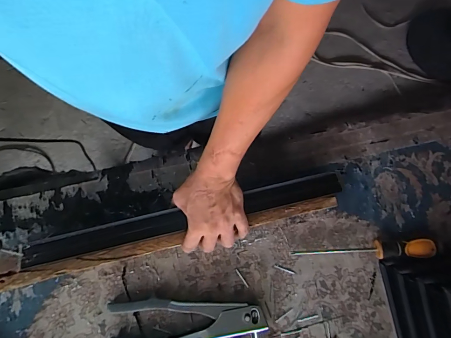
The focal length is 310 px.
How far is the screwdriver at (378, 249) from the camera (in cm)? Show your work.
Opposite edges: (290, 253), (437, 249)
Physical span parallel to the image plane ≈ 24.7 cm
Span in pixels = √((437 − 290)² + (253 − 249)²) = 147 px
Depth = focal length × physical span ÷ span in pixels = 310 × 24.7 ÷ 147 = 52.1 cm
